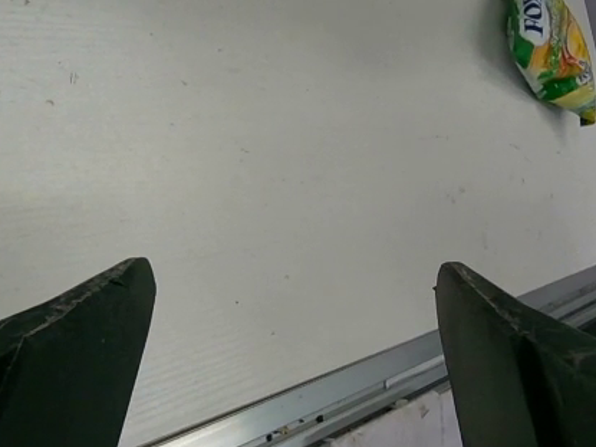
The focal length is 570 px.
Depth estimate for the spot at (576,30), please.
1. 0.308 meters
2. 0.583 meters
2. 0.583 meters
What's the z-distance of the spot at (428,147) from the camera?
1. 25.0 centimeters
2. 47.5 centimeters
2. 47.5 centimeters
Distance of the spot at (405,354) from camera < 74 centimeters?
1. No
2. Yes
2. Yes
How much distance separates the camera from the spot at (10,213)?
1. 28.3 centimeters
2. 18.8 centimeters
1. 28.3 centimeters
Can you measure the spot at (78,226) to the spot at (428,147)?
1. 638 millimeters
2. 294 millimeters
2. 294 millimeters
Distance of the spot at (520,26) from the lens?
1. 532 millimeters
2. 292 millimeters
1. 532 millimeters
